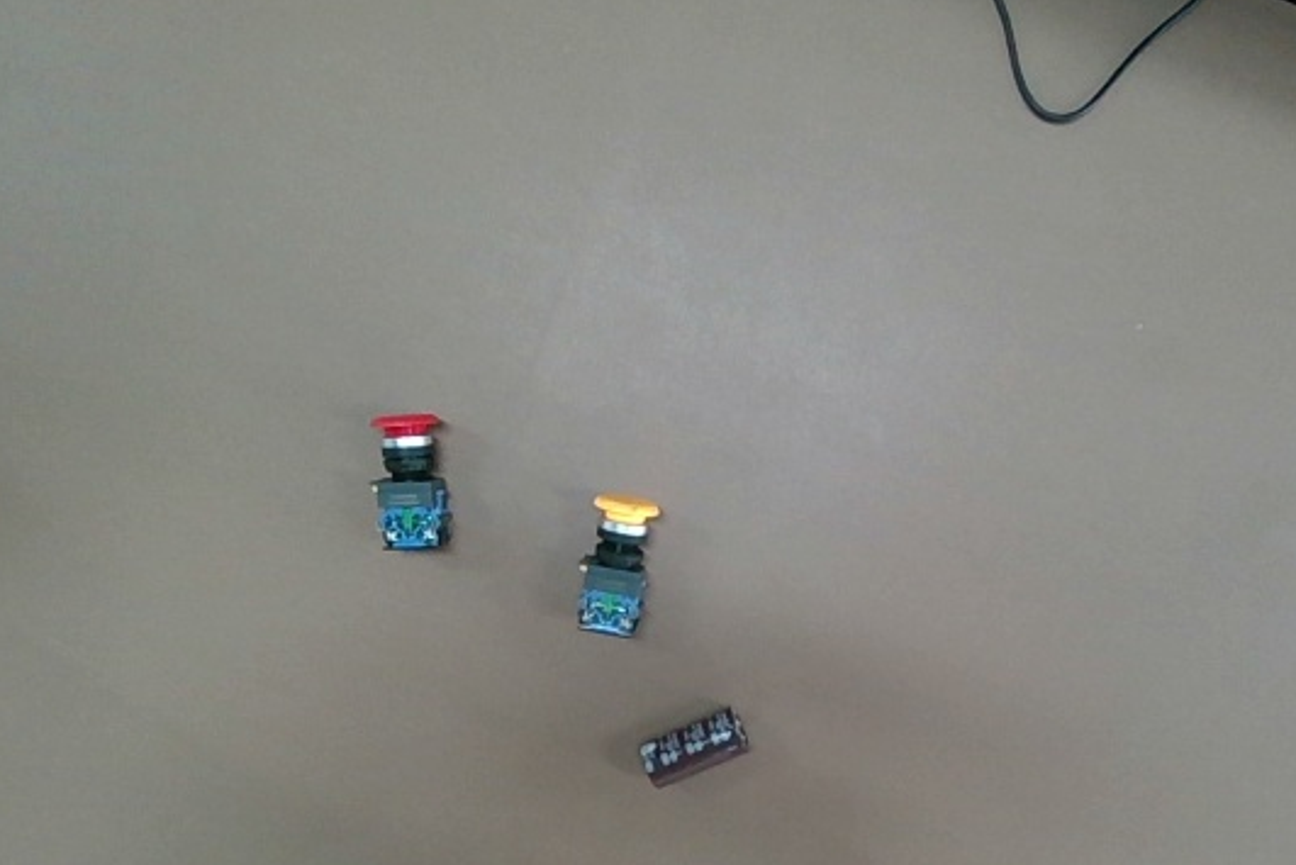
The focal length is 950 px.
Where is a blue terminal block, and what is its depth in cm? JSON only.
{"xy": [612, 590], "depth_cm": 55.3}
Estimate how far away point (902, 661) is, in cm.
58.6
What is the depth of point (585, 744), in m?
0.59
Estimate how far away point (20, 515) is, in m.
0.58
